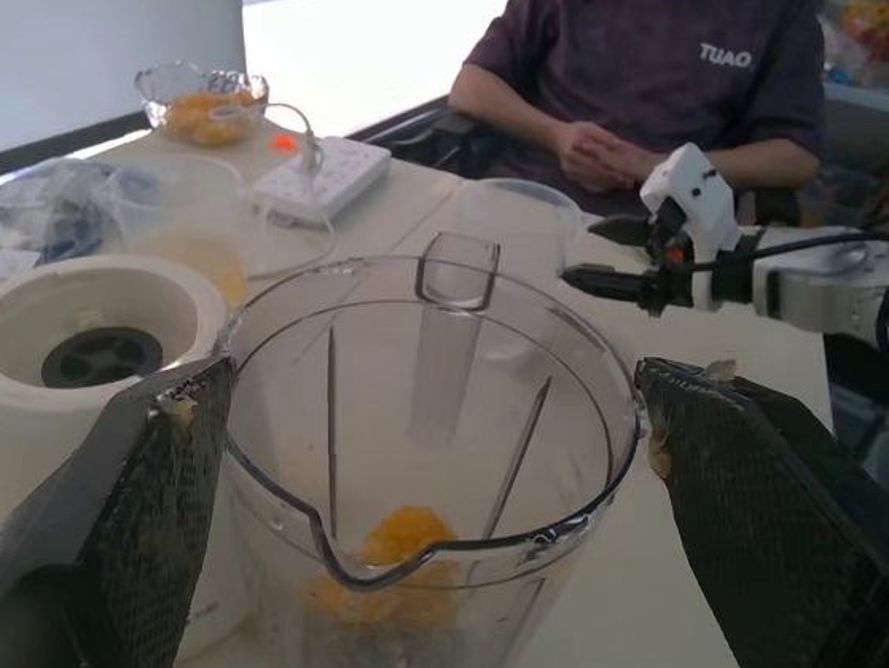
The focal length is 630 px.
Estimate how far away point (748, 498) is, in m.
0.072
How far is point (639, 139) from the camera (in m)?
1.022
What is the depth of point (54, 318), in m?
0.265
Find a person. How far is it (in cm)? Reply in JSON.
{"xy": [634, 72], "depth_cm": 99.1}
